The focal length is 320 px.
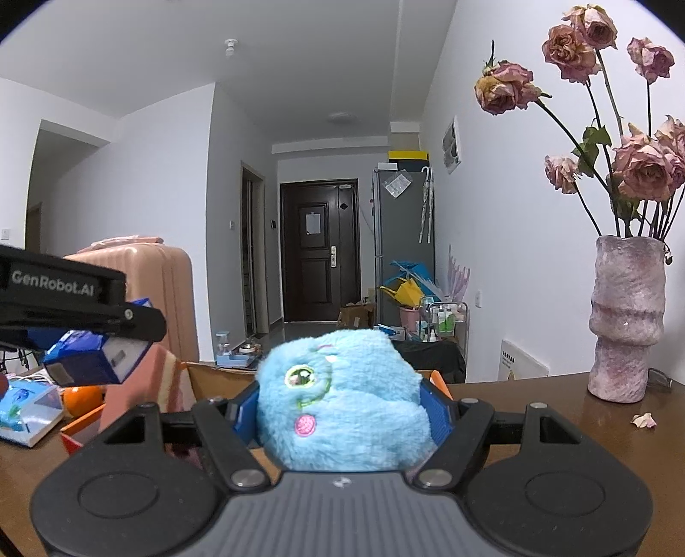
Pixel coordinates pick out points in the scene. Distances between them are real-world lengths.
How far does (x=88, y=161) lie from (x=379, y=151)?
394.0 cm

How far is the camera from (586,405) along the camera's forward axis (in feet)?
1.133

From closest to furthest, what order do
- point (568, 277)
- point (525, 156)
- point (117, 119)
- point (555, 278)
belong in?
point (568, 277) → point (555, 278) → point (525, 156) → point (117, 119)

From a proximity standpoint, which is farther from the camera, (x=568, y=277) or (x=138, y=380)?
(x=568, y=277)

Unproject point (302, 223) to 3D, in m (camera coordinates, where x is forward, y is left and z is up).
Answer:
(4.665, 0.625, 1.287)

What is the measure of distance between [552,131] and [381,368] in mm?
1078

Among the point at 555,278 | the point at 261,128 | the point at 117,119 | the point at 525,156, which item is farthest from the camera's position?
the point at 261,128

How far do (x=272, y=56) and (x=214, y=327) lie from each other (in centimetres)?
247.1

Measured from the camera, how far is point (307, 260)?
473.4 cm

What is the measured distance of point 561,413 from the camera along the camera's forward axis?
342 millimetres

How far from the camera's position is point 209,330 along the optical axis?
8.735 ft

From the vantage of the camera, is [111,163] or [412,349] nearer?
[412,349]

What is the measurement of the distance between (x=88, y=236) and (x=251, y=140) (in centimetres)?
224.8

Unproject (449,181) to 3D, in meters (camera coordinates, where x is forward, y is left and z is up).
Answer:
(2.139, -0.784, 0.951)

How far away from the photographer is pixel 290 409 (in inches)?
4.34

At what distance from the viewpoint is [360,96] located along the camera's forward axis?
286.2cm

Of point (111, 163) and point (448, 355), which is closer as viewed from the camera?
point (448, 355)

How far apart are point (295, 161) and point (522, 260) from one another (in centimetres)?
417.7

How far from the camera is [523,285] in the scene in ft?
3.691

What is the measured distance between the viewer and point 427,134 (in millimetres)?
2722

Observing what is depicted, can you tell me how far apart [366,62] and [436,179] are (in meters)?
1.256

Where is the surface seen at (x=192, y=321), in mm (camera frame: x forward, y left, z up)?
(489, 252, -20)

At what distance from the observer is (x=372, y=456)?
0.099 metres
